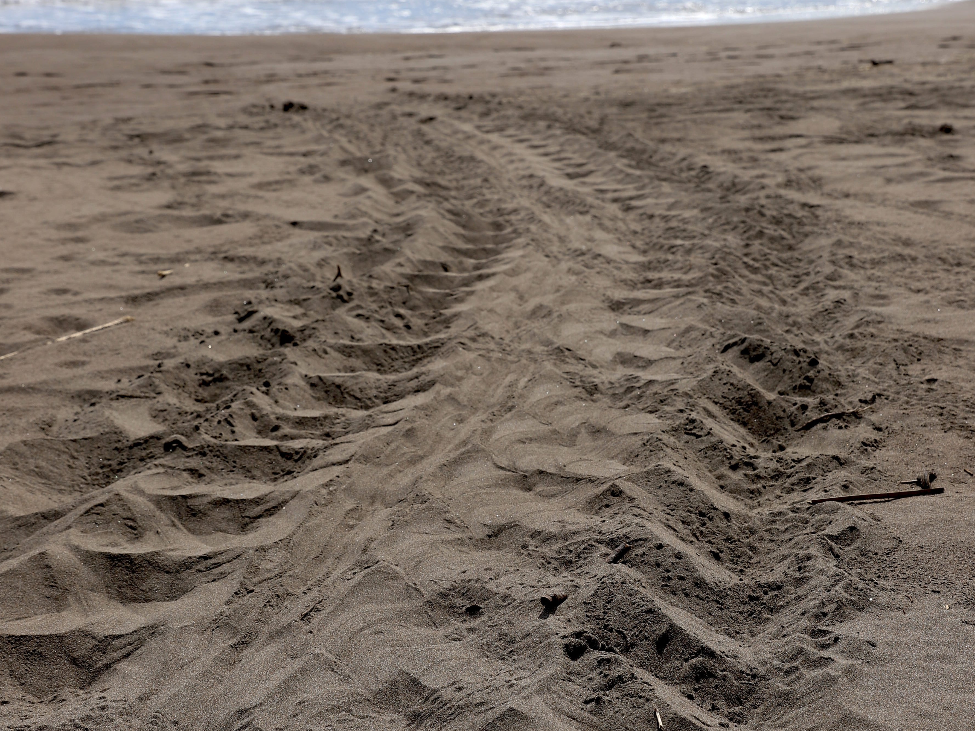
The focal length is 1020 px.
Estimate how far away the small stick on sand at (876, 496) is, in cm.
263.5
